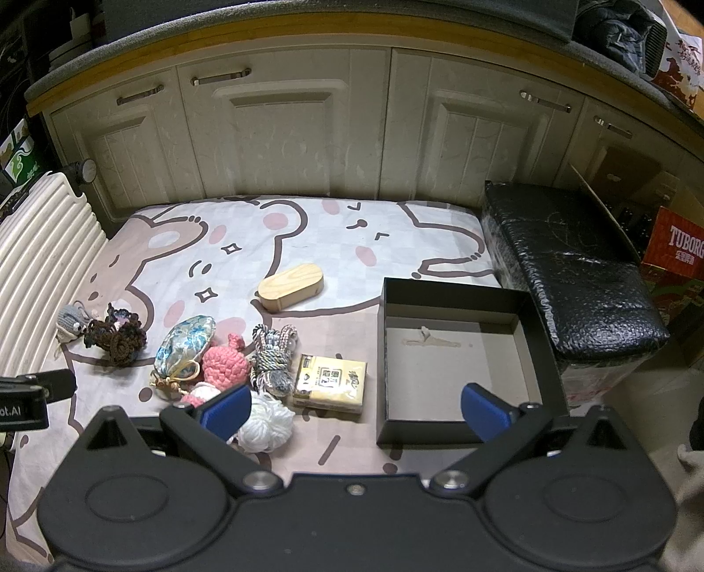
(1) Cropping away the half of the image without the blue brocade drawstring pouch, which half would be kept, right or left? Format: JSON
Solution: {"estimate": "left"}
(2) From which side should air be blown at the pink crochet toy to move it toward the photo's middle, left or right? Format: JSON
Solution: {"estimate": "left"}
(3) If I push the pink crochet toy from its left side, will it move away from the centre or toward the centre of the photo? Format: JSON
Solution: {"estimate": "toward the centre"}
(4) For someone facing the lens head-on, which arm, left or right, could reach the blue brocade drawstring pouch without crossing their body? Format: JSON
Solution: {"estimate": "right"}
